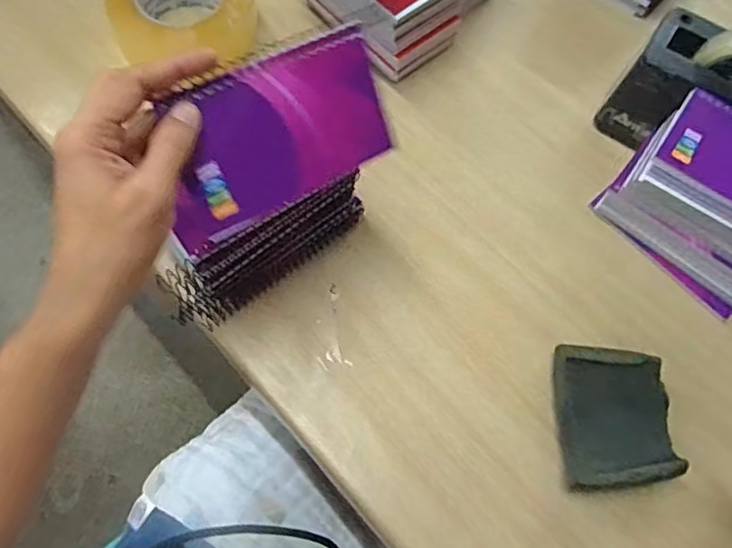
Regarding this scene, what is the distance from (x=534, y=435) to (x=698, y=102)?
0.28m

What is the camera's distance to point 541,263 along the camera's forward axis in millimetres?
490

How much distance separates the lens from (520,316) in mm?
473

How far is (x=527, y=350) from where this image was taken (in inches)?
18.22

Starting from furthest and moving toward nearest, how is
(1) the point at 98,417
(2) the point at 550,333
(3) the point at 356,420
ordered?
(1) the point at 98,417 > (2) the point at 550,333 > (3) the point at 356,420

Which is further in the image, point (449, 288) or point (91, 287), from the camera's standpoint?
point (449, 288)

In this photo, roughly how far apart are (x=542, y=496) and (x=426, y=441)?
3.26 inches

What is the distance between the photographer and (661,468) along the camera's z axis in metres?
0.41

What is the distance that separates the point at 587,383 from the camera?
436 millimetres

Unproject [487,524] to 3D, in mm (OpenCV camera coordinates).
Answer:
(77, 162, 412)

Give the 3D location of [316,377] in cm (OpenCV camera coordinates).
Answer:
(-3.7, 7.4, 43.2)

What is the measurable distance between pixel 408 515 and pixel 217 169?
26.3 centimetres

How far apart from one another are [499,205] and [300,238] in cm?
17.9

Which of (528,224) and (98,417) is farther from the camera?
(98,417)

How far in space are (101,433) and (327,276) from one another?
3.406 feet

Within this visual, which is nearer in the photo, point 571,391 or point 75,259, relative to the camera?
point 75,259

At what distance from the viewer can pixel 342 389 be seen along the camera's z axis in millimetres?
432

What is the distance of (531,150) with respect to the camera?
53.9 centimetres

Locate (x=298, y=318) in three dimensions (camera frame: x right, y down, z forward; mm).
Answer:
(-52, 33, 446)

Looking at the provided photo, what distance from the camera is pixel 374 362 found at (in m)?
0.44

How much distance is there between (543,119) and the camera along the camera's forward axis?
21.90 inches

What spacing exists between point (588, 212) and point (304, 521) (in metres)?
0.37

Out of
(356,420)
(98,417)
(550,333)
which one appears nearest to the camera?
(356,420)
